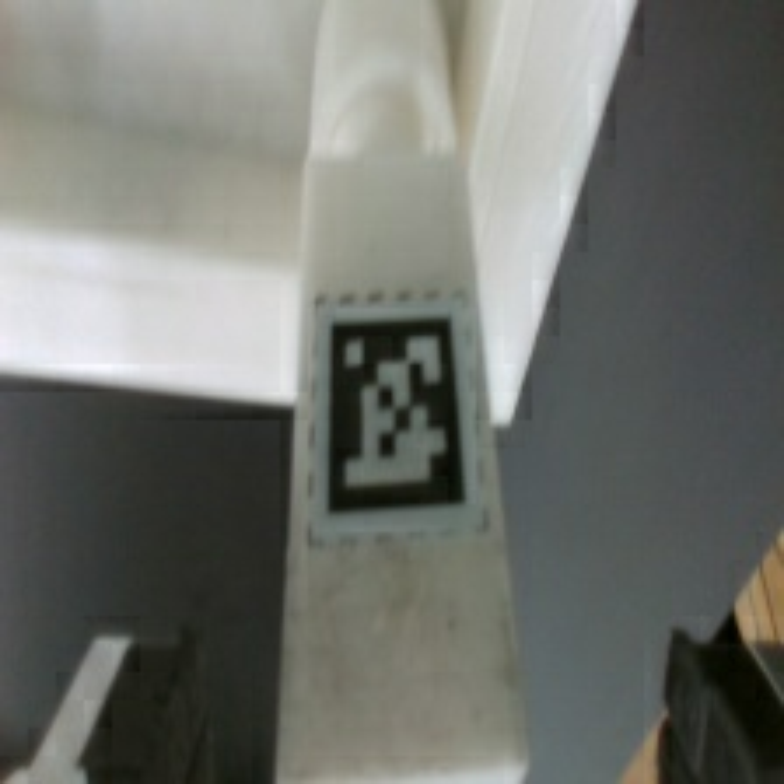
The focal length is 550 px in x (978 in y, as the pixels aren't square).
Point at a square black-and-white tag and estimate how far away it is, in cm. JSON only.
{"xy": [397, 397], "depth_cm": 8.9}
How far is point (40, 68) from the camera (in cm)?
13.8
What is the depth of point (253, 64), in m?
0.142
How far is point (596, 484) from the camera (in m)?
0.238
